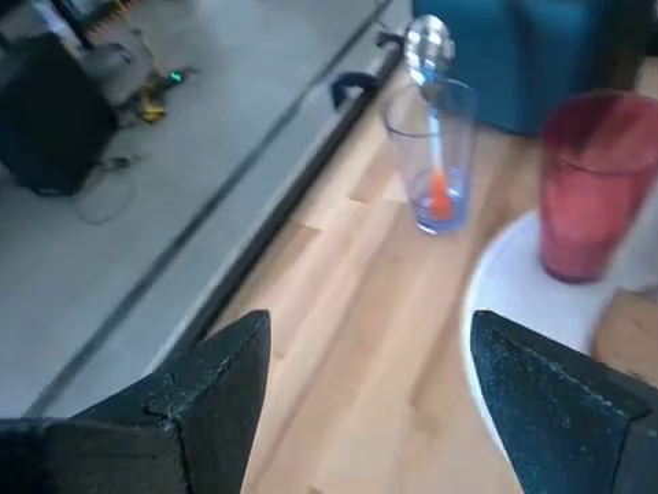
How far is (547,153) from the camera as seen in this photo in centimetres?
31.9

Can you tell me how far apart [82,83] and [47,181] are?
1.790ft

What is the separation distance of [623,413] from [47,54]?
2.630 meters

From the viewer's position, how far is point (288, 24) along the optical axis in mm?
2788

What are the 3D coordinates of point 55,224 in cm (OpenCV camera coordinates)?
(-133.1, -11.0, 215.3)

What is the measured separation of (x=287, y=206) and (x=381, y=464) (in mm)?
326

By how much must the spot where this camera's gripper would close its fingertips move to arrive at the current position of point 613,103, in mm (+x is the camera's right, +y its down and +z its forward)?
(205, -129, 224)

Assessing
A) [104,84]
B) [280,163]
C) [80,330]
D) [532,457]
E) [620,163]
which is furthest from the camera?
[104,84]

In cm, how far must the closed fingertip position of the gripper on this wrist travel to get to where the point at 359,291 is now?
36.7

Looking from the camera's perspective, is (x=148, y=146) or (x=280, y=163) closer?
(x=280, y=163)

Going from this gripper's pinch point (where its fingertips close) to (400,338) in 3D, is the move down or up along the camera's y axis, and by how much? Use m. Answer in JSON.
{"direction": "down", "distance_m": 0.068}

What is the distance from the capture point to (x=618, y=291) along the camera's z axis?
0.382 meters

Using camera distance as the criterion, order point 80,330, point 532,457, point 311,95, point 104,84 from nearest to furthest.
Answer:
point 532,457
point 80,330
point 311,95
point 104,84

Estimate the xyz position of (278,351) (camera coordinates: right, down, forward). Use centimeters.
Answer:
(-5.1, 10.8, 45.5)

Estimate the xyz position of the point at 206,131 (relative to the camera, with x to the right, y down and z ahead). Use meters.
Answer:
(-0.631, -0.596, 2.290)

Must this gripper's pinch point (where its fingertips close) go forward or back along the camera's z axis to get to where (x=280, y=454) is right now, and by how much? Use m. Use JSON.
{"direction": "forward", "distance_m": 0.283}

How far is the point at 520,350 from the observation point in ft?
0.269

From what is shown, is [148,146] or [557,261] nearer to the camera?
[557,261]

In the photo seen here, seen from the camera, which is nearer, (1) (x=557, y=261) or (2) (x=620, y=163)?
(2) (x=620, y=163)

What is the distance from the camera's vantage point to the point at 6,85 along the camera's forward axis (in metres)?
1.918

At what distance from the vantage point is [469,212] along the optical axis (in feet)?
1.646

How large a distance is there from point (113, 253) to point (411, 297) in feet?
5.835

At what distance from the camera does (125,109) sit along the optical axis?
8.621ft

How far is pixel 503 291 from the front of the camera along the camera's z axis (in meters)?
0.429

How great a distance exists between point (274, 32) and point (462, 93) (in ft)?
8.756

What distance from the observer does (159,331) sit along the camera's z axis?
1.590m

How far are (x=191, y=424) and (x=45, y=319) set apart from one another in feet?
6.825
